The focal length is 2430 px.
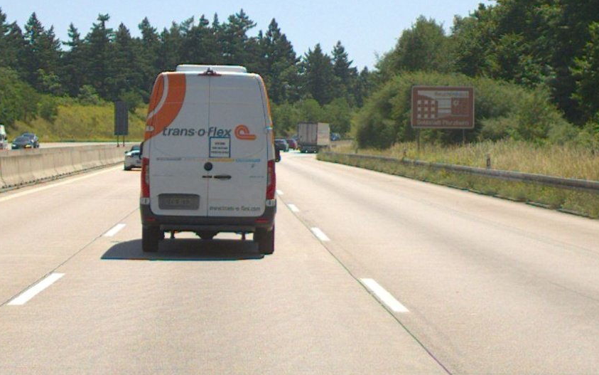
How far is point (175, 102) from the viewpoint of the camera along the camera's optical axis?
33.2 m

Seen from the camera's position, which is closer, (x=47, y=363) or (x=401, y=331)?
(x=47, y=363)

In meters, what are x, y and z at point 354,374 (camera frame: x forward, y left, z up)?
(16.93, -0.38, -1.29)

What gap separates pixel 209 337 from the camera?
19.9 metres

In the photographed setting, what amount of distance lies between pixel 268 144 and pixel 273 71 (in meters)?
0.99

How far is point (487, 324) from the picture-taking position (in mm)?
21991

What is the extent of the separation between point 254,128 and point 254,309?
982 centimetres

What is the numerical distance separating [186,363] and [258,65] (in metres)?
19.8

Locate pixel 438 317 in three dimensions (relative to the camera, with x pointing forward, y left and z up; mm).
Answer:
(22901, -1309, -1210)

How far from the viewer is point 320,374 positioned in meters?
16.9

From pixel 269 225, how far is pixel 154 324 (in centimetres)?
1201

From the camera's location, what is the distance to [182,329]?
20.7m

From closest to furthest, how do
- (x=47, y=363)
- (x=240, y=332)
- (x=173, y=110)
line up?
(x=47, y=363) → (x=240, y=332) → (x=173, y=110)

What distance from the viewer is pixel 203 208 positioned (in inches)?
1310

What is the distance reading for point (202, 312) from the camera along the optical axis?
23.0m

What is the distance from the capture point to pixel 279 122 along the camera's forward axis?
33.2m

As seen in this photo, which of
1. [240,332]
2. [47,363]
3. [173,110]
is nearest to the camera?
[47,363]

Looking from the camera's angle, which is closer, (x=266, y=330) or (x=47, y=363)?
(x=47, y=363)

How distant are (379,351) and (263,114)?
14531 millimetres

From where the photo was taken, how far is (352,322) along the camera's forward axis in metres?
22.0

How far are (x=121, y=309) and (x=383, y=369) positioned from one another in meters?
6.11

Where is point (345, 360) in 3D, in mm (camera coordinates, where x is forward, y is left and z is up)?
(18113, -344, -1275)
